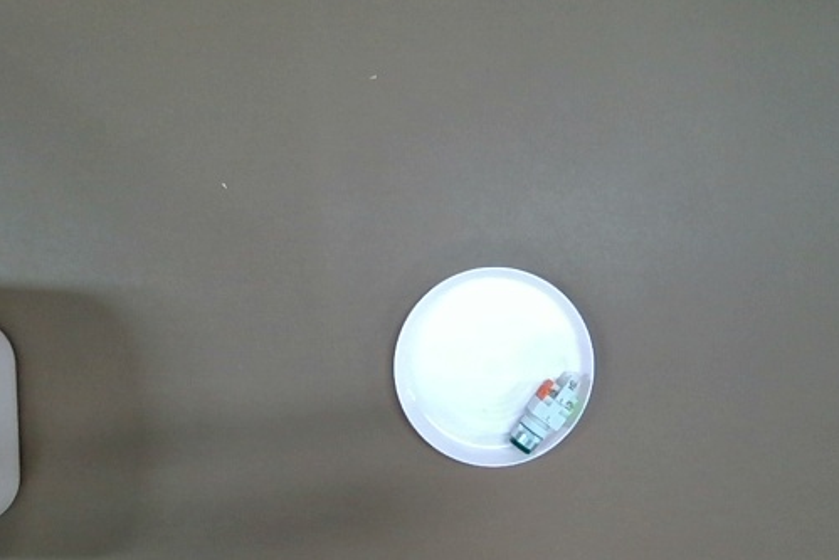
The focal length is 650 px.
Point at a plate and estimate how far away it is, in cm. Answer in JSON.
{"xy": [495, 332], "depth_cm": 61.1}
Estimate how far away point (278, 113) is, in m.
0.586
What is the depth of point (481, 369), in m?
0.614
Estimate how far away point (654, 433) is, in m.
0.627
